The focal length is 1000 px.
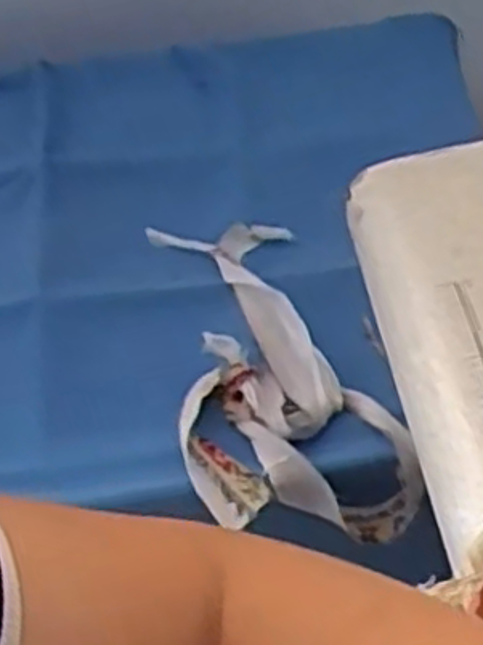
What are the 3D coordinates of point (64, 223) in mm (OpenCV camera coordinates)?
(-143, -78, 861)

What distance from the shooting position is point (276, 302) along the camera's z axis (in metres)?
0.80

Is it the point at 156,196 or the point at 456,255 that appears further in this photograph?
the point at 156,196

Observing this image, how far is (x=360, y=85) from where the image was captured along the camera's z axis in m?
0.93

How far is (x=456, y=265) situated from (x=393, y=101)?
41.7cm

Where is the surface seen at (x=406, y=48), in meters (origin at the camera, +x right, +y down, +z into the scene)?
(0.159, -0.258, 0.990)

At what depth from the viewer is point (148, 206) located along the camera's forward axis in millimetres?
887

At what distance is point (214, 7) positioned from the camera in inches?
53.50

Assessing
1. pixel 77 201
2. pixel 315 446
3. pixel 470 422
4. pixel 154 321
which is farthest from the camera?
pixel 77 201

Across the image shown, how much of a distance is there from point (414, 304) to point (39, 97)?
53.2 cm

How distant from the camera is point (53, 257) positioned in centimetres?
83.0

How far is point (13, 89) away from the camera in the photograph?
0.98m

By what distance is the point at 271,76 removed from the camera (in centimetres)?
97.5

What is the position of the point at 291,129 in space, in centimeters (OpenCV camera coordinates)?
(4.6, -16.9, 92.2)

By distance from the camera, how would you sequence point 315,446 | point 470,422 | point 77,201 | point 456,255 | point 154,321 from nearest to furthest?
point 470,422
point 456,255
point 315,446
point 154,321
point 77,201

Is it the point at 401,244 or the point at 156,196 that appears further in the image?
the point at 156,196

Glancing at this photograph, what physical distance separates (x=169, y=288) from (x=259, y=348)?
0.10m

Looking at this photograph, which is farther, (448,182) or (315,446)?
(315,446)

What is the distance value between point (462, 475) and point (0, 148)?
22.87 inches

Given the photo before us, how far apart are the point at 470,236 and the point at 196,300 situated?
0.989 ft

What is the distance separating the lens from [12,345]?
0.79 meters

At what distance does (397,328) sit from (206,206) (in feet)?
1.23

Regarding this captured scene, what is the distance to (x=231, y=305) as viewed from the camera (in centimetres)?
81.6
